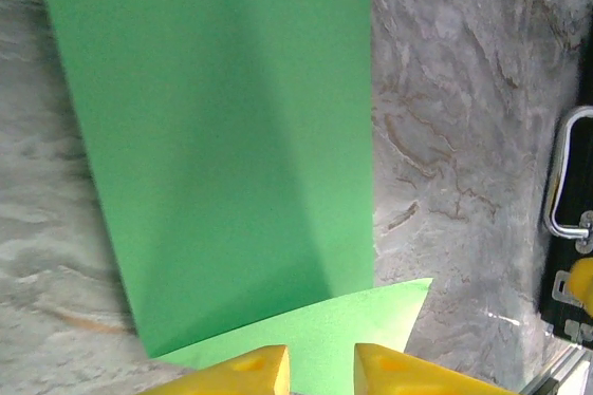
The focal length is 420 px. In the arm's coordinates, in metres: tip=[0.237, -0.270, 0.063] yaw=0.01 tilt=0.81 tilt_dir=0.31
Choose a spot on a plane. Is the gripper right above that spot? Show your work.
Plane: pixel (225, 148)
Spot straight below the gripper: (208, 302)
Offset right in the picture: about 0.009 m
Offset up in the picture: about 0.046 m
Picture right, in the arm's axes = (cos(yaw), sin(yaw)) = (cos(0.01), sin(0.01)) = (1.000, 0.010)
Picture up, in the arm's axes = (-sin(yaw), cos(yaw)) = (-0.010, 1.000)
Move = offset right * picture right + offset up * picture up = 0.009 * (1.000, 0.010) + 0.046 * (-0.010, 1.000) = (0.009, 0.046) m
Goal = tip + move = (0.237, -0.270) + (0.009, 0.046) = (0.246, -0.224) m
Length of the move = sqrt(0.009^2 + 0.046^2) = 0.047 m
Lined up (within 0.02 m)? 0.047 >= 0.02, so no
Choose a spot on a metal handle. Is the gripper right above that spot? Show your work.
Metal handle: pixel (561, 166)
Spot straight below the gripper: (208, 302)
Offset right in the picture: about 0.305 m
Offset up in the picture: about 0.015 m
Picture right, in the arm's axes = (cos(yaw), sin(yaw)) = (cos(0.01), sin(0.01)) = (1.000, 0.010)
Picture up, in the arm's axes = (-sin(yaw), cos(yaw)) = (-0.010, 1.000)
Move = offset right * picture right + offset up * picture up = 0.305 * (1.000, 0.010) + 0.015 * (-0.010, 1.000) = (0.305, 0.018) m
Goal = tip + move = (0.237, -0.270) + (0.305, 0.018) = (0.542, -0.252) m
Length of the move = sqrt(0.305^2 + 0.018^2) = 0.306 m
Lined up (within 0.02 m)? 0.306 >= 0.02, so no
